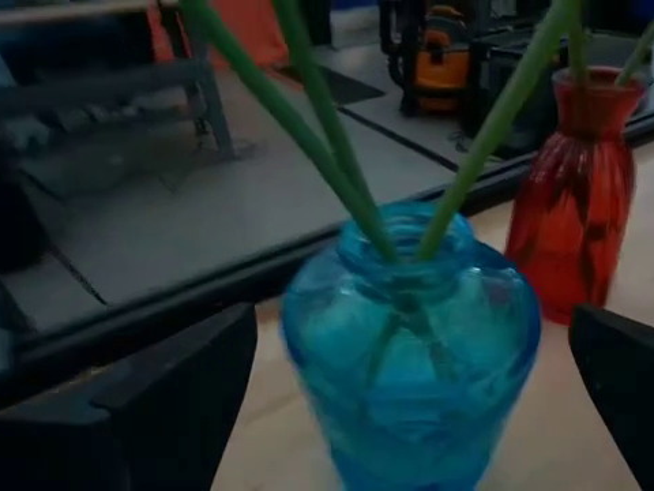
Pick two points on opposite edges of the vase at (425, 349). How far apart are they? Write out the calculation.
True size ≈ 6.5 cm
Edges: (308, 398), (536, 304)
Size in pixels = √((536 - 308)² + (398 - 304)²) = 247 px
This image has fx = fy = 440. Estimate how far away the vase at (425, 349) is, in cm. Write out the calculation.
Distance from the camera = focal length × true size / size in pixels = 440 × 6.5 / 247 = 11.6 cm
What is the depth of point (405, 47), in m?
2.836
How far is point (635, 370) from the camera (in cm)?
8.4
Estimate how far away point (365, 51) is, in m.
4.443
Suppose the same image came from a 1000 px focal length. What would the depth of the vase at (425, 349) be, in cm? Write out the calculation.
Distance from the camera = focal length × true size / size in pixels = 1000 × 6.5 / 247 = 26.3 cm
